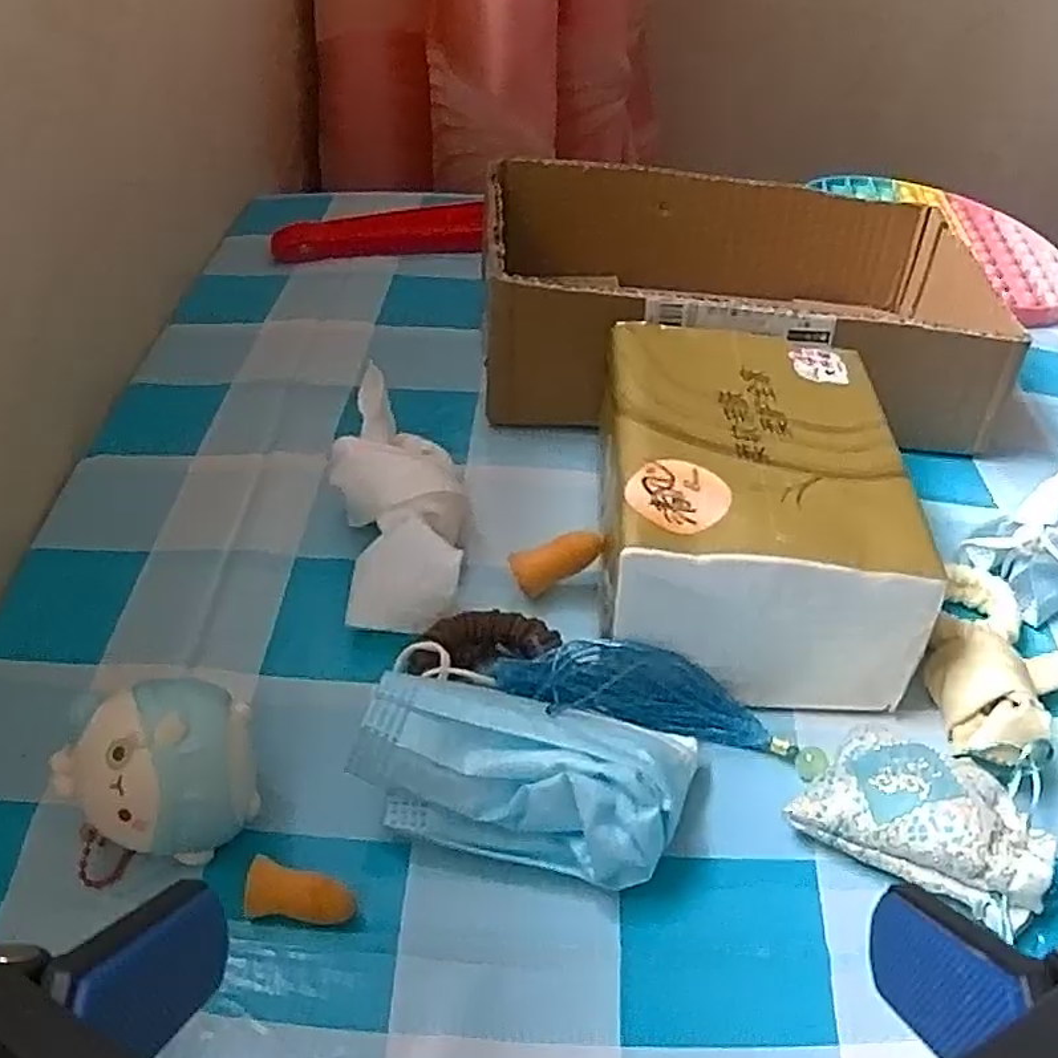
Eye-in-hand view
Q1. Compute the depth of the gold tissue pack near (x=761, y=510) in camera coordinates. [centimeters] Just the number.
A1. 27.1

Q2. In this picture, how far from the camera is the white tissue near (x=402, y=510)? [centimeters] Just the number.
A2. 32.0

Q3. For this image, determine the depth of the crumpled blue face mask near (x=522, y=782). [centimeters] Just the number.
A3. 24.4

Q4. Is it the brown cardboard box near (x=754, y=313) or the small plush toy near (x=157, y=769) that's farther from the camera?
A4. brown cardboard box

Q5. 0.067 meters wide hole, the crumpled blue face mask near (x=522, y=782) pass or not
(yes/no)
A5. yes

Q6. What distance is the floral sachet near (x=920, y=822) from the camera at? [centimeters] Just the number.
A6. 25.0

